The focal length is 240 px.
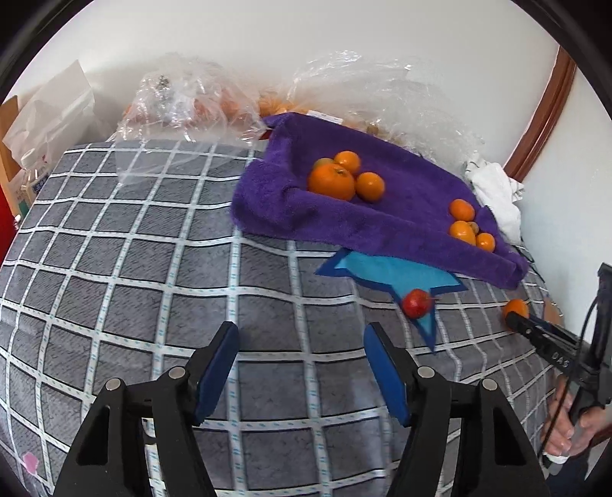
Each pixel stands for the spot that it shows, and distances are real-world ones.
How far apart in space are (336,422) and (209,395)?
75 mm

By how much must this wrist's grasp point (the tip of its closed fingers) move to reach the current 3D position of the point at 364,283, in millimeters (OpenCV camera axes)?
(48, -21, 46)

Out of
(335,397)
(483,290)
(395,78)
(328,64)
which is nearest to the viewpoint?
(335,397)

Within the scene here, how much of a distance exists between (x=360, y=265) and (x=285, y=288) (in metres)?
0.069

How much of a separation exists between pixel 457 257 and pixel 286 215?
0.583 ft

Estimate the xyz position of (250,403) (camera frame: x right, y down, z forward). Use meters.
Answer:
(-0.026, 0.070, 0.103)

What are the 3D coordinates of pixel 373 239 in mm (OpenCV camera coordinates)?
(57, -21, 185)

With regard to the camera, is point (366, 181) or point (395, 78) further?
point (395, 78)

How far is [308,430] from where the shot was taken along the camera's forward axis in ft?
0.328

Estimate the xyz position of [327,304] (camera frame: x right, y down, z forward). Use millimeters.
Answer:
(17, 26, 154)

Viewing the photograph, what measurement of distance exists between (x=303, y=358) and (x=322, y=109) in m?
0.375

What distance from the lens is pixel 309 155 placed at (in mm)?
265

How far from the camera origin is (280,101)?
12.24 inches

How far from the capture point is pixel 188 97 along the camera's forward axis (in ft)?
0.690

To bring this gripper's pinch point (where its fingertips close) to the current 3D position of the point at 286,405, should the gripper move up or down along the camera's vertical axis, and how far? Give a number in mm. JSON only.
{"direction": "down", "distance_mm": 38}

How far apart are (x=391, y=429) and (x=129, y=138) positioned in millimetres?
347

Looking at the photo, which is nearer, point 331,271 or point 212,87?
point 331,271

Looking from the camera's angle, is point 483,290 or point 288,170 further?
point 483,290

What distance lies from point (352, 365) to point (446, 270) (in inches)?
6.31

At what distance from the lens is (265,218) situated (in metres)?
0.163

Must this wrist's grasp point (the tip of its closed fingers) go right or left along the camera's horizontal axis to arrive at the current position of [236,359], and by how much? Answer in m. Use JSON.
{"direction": "left", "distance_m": 0.035}

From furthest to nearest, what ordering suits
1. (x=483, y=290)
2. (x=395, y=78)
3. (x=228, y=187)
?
(x=395, y=78), (x=483, y=290), (x=228, y=187)

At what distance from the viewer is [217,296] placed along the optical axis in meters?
0.134

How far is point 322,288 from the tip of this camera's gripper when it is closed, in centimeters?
3.9

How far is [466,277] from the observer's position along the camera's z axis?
22.5 cm

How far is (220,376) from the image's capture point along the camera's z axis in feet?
0.268

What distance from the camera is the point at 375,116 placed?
1.185 feet
